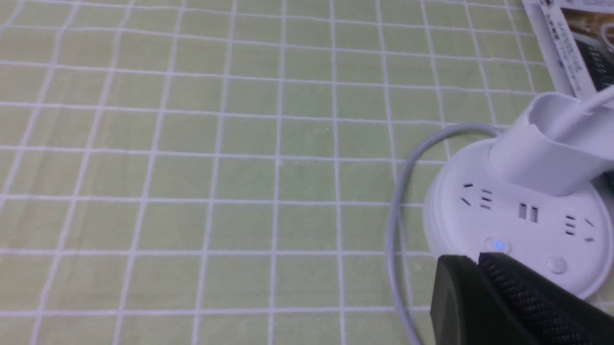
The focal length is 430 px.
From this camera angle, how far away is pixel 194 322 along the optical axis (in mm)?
279

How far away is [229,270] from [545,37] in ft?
1.231

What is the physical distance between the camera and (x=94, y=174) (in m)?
0.319

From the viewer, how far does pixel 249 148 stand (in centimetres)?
34.6

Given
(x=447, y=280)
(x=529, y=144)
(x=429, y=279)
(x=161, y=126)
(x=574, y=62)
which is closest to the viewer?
(x=447, y=280)

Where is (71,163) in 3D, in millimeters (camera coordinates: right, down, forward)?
(-175, -11, 322)

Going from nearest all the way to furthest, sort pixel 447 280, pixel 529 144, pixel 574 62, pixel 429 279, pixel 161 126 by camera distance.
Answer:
pixel 447 280 < pixel 529 144 < pixel 429 279 < pixel 161 126 < pixel 574 62

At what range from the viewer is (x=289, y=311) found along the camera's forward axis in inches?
11.41

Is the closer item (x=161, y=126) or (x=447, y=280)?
(x=447, y=280)

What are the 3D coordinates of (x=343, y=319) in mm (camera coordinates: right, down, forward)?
(23, 95, 291)

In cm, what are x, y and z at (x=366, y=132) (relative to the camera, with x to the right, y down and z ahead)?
(4.9, -3.9, 36.6)

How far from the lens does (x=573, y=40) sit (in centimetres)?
39.1

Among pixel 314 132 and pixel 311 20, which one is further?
pixel 311 20

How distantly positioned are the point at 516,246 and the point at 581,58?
0.200 metres

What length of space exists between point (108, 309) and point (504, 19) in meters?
0.449

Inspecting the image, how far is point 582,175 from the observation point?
29.2 centimetres

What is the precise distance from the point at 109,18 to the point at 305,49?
0.591 feet

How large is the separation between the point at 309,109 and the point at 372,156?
0.068 meters

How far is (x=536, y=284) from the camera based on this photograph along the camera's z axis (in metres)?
0.099

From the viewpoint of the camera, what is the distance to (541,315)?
0.294 ft

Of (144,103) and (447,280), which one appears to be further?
(144,103)

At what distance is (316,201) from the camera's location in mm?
330
